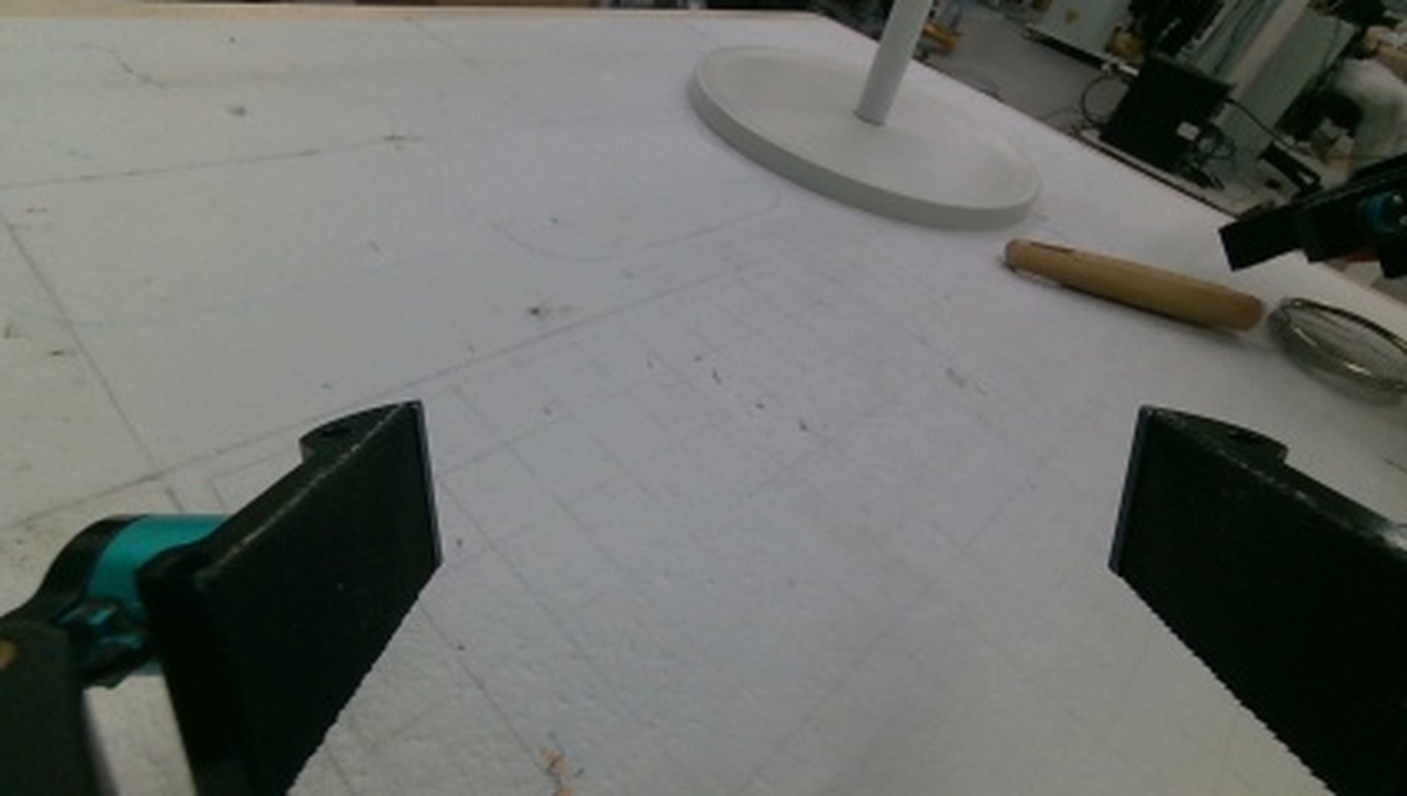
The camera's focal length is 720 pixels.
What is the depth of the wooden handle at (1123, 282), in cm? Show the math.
True size ≈ 12.8 cm
Opposite edges: (1005, 253), (1259, 316)
Size in the image = sqrt((1259 - 1005)^2 + (316 - 253)^2) = 262 px
Distance from the camera = focal length * true size / size in the image = 720 * 12.8 / 262 = 35.2 cm
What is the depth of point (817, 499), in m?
0.20
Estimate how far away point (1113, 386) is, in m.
0.29
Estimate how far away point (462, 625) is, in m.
0.14
